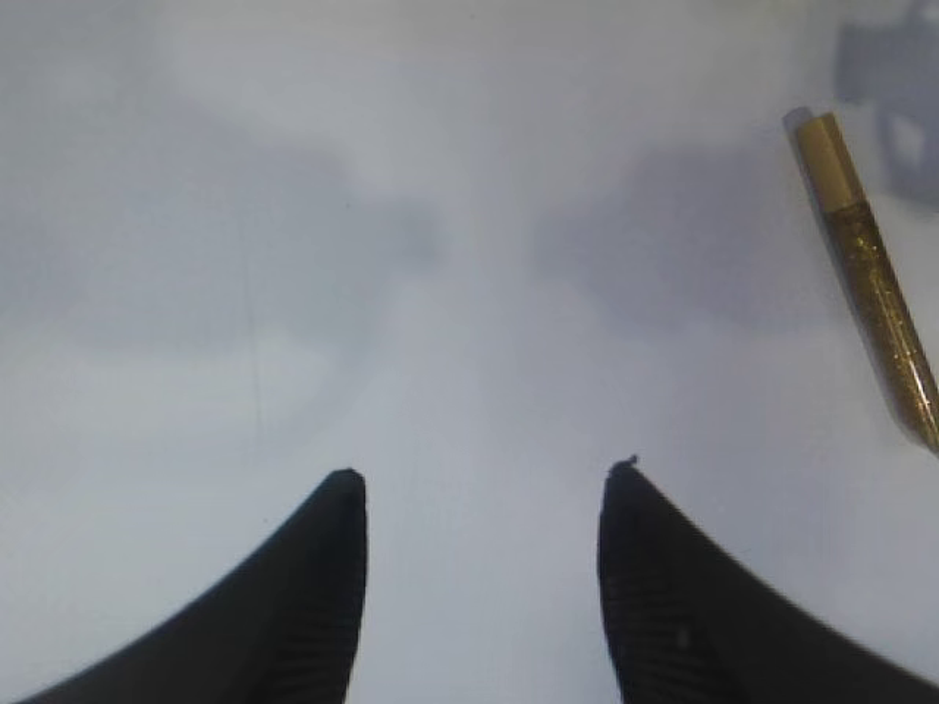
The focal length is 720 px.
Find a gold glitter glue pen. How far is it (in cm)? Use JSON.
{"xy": [872, 285], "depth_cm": 24.8}
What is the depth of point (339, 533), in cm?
9.7
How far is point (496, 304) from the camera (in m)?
0.242
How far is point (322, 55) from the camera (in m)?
0.231
